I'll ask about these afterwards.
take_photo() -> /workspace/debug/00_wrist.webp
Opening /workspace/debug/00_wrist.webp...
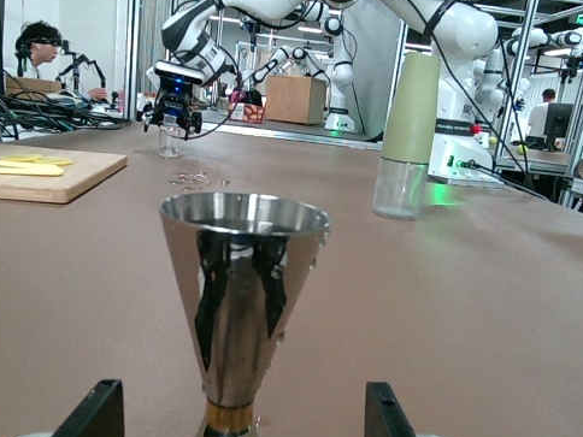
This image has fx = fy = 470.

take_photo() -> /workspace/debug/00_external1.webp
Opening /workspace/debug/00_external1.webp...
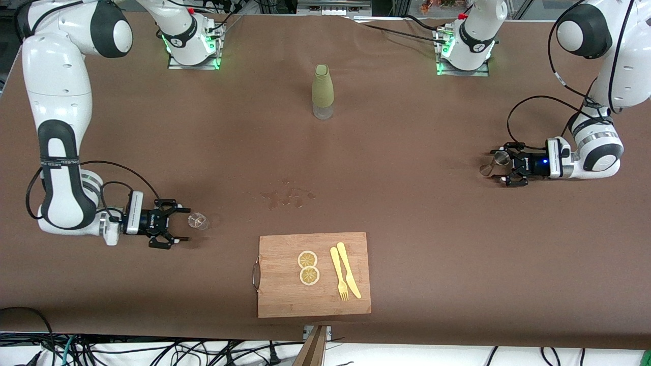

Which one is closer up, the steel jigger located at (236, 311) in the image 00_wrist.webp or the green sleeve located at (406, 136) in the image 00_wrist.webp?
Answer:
The steel jigger
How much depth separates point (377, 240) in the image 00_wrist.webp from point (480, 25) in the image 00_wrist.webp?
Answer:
Roughly 18.1 inches
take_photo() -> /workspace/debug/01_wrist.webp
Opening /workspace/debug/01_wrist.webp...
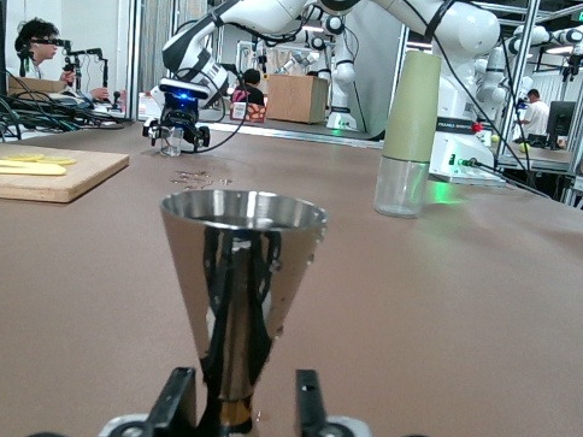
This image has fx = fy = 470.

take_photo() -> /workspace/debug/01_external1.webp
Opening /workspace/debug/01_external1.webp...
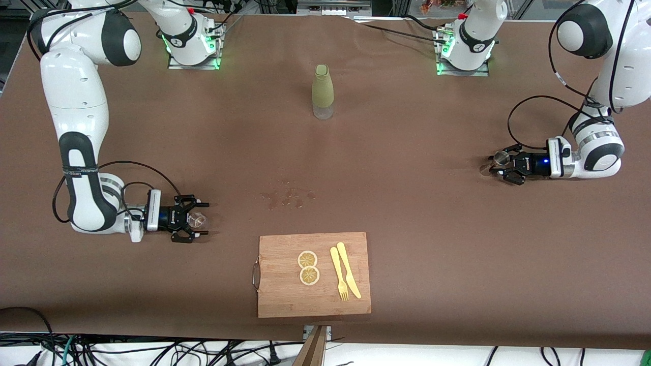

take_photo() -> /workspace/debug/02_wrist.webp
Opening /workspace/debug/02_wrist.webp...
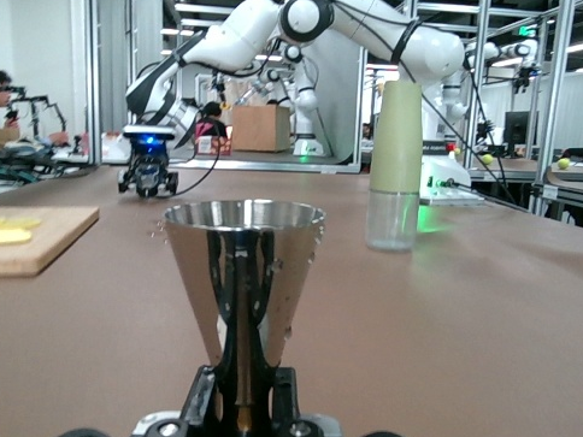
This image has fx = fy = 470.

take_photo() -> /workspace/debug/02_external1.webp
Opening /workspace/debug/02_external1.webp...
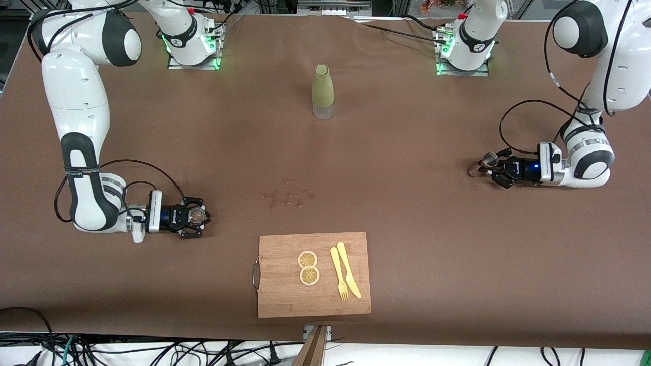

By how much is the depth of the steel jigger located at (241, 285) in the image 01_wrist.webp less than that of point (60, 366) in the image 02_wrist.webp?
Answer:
7.6 inches
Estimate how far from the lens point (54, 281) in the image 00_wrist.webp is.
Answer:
Roughly 13.2 inches
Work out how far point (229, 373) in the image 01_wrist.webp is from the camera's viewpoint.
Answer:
Roughly 5.1 inches
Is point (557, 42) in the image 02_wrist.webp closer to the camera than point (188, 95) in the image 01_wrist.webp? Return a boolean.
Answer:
False
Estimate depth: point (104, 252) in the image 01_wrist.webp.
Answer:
Roughly 16.0 inches
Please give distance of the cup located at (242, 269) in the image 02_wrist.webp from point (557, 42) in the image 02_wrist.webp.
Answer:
Roughly 82.2 inches
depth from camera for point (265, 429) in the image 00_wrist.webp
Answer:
Roughly 8.4 inches
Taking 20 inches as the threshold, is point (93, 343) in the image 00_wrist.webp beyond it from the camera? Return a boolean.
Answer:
False
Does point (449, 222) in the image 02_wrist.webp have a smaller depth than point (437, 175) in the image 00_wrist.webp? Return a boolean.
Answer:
True
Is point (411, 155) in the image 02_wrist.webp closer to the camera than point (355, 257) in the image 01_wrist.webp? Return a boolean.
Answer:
False
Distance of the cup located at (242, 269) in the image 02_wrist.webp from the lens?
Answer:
Roughly 4.4 inches
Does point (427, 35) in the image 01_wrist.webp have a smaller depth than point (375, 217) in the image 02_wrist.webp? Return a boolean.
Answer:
False
